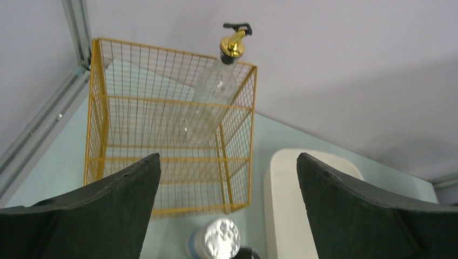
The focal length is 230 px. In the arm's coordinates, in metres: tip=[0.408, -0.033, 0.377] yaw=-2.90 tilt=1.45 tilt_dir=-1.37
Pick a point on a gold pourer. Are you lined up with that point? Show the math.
Gold pourer: pixel (231, 45)
Going straight down, the gripper lands at: (163, 238)
Error right in the picture ≈ 0.026 m
Error up in the picture ≈ 0.207 m
Picture right, in the arm's axes = (cos(yaw), sin(yaw)) = (cos(-2.90), sin(-2.90)) = (-0.971, -0.239)
Picture up, in the arm's axes = (-sin(yaw), cos(yaw)) = (0.239, -0.971)
Move = error right × picture right + error up × picture up = 0.026 × (-0.971, -0.239) + 0.207 × (0.239, -0.971) = (0.024, -0.207) m
Goal = tip + move = (0.408, -0.033) + (0.024, -0.207) = (0.432, -0.240) m
Length of the move = √(0.024² + (-0.207)²) = 0.208 m
Lined up (within 0.02 m)? 0.208 ≥ 0.02, so no
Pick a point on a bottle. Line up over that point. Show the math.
Bottle: pixel (216, 87)
Going straight down, the gripper lands at: (163, 238)
Error right in the picture ≈ 0.027 m
Error up in the picture ≈ 0.191 m
Picture right, in the arm's axes = (cos(yaw), sin(yaw)) = (cos(-2.90), sin(-2.90)) = (-0.971, -0.239)
Picture up, in the arm's axes = (-sin(yaw), cos(yaw)) = (0.239, -0.971)
Move = error right × picture right + error up × picture up = 0.027 × (-0.971, -0.239) + 0.191 × (0.239, -0.971) = (0.019, -0.192) m
Goal = tip + move = (0.408, -0.033) + (0.019, -0.192) = (0.427, -0.225) m
Length of the move = √(0.019² + (-0.192)²) = 0.193 m
Lined up to begin with (within 0.02 m)? 0.193 ≥ 0.02, so no
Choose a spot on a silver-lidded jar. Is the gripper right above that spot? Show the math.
Silver-lidded jar: pixel (214, 241)
Going straight down, the gripper lands at: (163, 238)
Error right in the picture ≈ 0.057 m
Error up in the picture ≈ -0.019 m
Picture right, in the arm's axes = (cos(yaw), sin(yaw)) = (cos(-2.90), sin(-2.90)) = (-0.971, -0.239)
Picture up, in the arm's axes = (-sin(yaw), cos(yaw)) = (0.239, -0.971)
Move = error right × picture right + error up × picture up = 0.057 × (-0.971, -0.239) + (-0.019) × (0.239, -0.971) = (-0.060, 0.005) m
Goal = tip + move = (0.408, -0.033) + (-0.060, 0.005) = (0.348, -0.028) m
Length of the move = √((-0.060)² + 0.005²) = 0.060 m
Lined up (within 0.02 m)? 0.060 ≥ 0.02, so no
